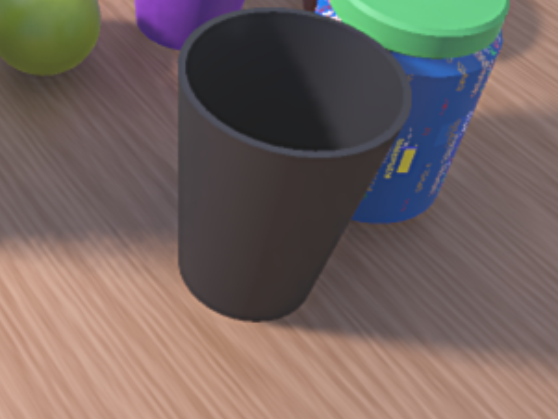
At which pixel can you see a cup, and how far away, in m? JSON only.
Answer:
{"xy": [262, 191], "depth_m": 0.354}

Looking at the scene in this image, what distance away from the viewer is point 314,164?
1.118ft

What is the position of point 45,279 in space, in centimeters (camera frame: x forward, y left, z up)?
(41.9, 10.2, -3.2)

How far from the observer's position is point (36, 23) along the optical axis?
0.47 meters

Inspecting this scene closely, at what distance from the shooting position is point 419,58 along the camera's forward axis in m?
0.41

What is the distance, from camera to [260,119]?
0.43 m

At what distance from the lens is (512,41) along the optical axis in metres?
0.60

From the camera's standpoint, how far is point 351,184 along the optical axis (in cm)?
36.1

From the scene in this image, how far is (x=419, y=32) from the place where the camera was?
39.6 cm

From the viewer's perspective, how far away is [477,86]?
1.403 feet
